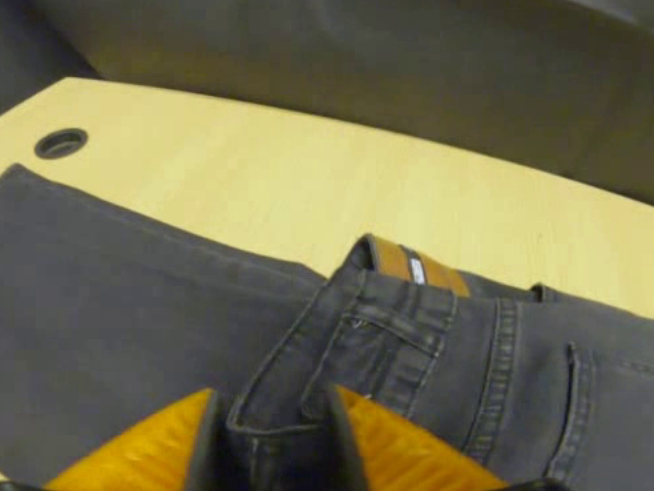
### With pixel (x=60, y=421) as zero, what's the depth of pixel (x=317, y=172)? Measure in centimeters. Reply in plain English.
The depth offset of pixel (x=317, y=172) relative to pixel (x=60, y=421) is 16.8 cm.

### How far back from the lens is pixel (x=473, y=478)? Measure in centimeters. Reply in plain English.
Judging by eye, pixel (x=473, y=478) is 8.2 cm from the camera.

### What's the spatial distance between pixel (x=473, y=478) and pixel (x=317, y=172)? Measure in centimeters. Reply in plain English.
The straight-line distance between pixel (x=473, y=478) and pixel (x=317, y=172) is 28.9 cm.

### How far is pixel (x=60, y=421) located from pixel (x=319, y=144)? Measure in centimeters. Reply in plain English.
The actual distance between pixel (x=60, y=421) and pixel (x=319, y=144) is close to 31.1 cm.

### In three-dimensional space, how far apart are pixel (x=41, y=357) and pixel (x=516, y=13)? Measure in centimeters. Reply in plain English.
Pixel (x=41, y=357) and pixel (x=516, y=13) sit about 39.7 cm from each other.

